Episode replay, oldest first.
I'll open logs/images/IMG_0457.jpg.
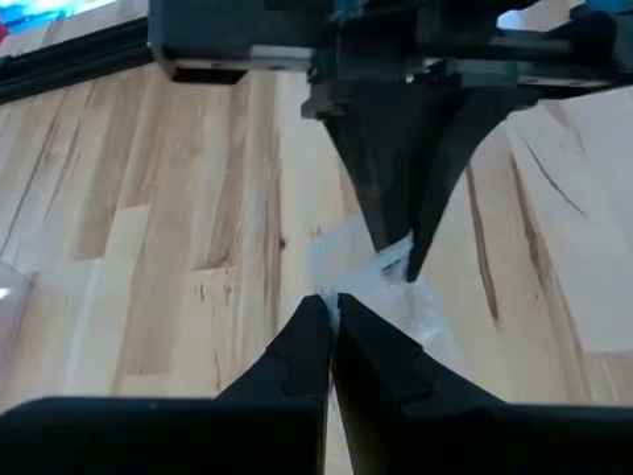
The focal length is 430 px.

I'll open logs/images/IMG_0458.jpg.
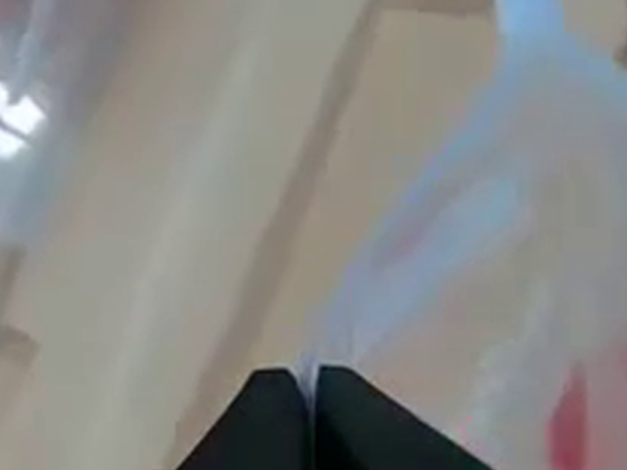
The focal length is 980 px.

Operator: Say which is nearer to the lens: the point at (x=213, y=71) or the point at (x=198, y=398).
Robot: point at (x=198, y=398)
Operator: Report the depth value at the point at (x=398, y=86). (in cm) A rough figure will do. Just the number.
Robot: 31
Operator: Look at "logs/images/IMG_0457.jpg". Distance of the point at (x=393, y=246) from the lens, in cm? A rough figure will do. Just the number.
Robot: 16
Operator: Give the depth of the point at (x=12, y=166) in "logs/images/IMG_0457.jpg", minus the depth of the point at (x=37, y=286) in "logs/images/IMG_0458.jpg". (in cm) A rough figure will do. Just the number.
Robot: 12
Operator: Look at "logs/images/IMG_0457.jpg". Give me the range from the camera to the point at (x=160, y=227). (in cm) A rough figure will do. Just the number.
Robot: 38
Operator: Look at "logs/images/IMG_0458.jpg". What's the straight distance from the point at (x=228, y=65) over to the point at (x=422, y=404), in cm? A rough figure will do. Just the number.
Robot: 15
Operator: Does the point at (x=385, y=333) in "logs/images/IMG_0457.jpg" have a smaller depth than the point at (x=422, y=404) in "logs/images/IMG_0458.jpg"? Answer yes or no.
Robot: yes
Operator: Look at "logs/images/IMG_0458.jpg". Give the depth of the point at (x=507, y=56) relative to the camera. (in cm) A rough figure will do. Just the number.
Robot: 30
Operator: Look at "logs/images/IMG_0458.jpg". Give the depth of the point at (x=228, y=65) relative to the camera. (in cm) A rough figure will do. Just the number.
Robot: 35
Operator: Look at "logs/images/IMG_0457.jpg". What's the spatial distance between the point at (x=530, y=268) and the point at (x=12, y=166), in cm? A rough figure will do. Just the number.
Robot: 54
